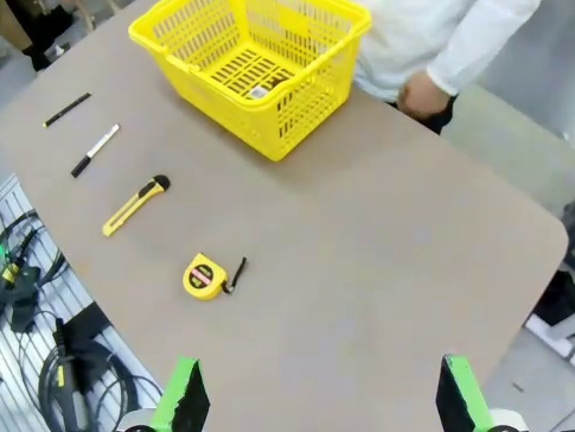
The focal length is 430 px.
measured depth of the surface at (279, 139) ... 25 in.
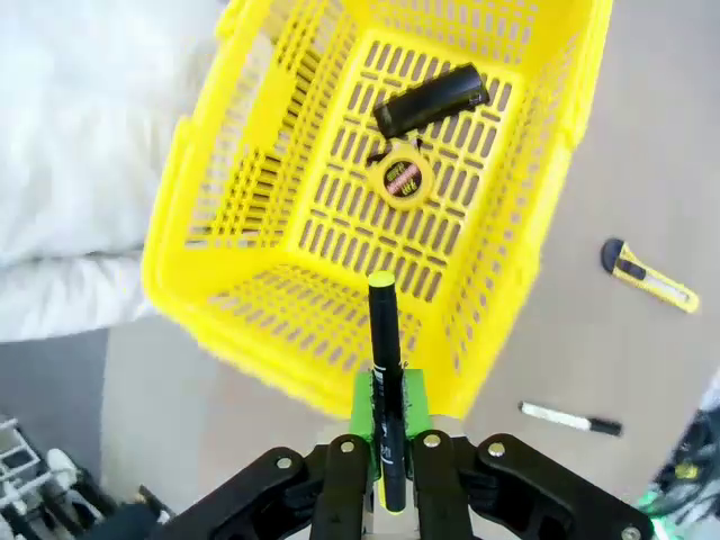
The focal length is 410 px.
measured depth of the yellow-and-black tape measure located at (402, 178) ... 16 in.
